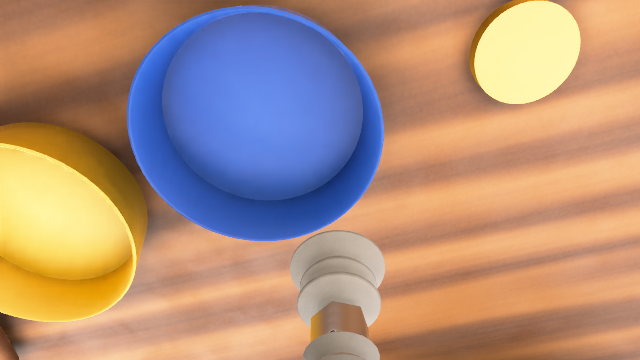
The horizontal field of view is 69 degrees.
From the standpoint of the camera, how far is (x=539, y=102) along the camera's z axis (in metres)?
0.22

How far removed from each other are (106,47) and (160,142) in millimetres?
47

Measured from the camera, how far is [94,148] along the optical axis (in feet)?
0.73

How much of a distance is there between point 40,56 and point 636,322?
362mm

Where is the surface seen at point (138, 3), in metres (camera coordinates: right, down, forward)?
(-0.077, -0.074, 0.197)

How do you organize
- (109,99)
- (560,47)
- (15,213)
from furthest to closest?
1. (15,213)
2. (109,99)
3. (560,47)

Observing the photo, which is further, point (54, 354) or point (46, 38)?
point (54, 354)

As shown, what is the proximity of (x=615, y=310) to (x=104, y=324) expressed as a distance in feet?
1.04

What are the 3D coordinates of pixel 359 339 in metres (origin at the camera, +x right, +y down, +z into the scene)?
(0.008, 0.032, 0.094)

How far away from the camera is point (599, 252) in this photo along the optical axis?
0.862 ft

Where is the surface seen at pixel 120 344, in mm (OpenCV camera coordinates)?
(-129, 106, 302)

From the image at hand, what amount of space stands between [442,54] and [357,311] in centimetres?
14.2

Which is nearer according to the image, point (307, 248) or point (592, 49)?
point (307, 248)

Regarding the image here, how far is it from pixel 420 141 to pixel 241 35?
9.8 cm

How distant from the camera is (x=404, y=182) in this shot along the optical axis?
240 millimetres

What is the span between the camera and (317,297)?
10.7cm

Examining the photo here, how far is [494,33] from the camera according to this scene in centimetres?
19.5

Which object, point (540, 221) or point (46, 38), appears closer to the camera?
point (46, 38)

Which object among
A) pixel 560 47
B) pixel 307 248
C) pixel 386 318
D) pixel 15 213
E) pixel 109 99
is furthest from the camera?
pixel 386 318

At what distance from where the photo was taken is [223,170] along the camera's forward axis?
0.23 m

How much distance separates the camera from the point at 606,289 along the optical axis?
10.89 inches

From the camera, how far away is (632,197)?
0.801 ft

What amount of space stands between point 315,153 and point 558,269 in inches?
6.33
